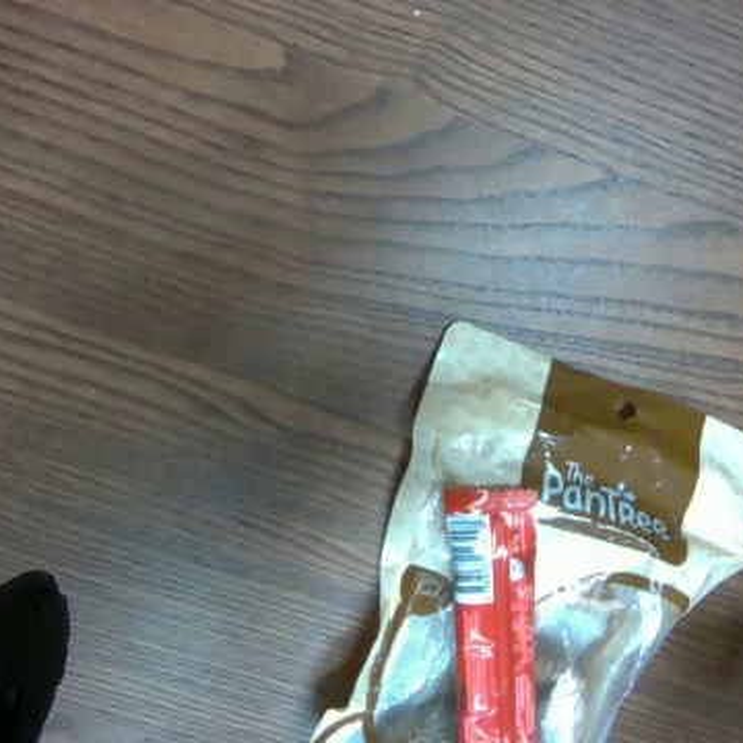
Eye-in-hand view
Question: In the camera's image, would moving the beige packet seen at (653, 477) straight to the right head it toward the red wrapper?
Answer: no

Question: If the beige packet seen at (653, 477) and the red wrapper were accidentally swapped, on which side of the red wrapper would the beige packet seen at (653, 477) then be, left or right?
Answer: left

